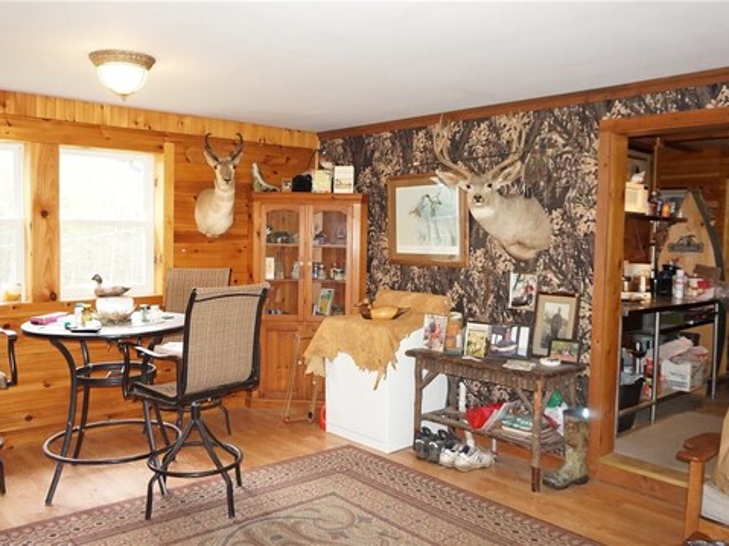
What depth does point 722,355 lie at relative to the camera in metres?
6.29

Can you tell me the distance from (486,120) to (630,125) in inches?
41.5

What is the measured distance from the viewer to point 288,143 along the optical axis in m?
5.83

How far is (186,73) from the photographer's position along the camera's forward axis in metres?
3.77

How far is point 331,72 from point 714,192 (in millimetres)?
4657

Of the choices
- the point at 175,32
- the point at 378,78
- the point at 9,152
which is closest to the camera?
the point at 175,32

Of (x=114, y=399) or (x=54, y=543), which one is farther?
(x=114, y=399)

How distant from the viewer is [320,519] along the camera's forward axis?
3.31 meters

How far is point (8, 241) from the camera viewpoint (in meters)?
4.50

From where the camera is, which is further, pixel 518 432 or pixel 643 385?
pixel 643 385

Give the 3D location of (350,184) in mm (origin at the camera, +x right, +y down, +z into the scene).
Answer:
(-113, -722, 5456)

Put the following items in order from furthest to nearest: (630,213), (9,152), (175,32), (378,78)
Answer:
(630,213) > (9,152) > (378,78) > (175,32)

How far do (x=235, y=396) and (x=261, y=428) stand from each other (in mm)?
702

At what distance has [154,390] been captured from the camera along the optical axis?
330 cm

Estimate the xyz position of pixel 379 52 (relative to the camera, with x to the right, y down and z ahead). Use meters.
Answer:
(0.07, -1.07, 3.24)

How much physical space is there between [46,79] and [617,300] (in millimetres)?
3693

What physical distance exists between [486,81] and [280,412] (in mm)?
3002

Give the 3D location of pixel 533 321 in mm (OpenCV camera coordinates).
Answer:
(1089, 314, 4319)

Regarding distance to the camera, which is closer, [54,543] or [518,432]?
[54,543]

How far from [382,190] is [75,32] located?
2.87 m

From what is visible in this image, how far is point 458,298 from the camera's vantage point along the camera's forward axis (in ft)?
15.9

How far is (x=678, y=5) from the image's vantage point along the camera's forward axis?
99.9 inches

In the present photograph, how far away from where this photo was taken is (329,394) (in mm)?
4814
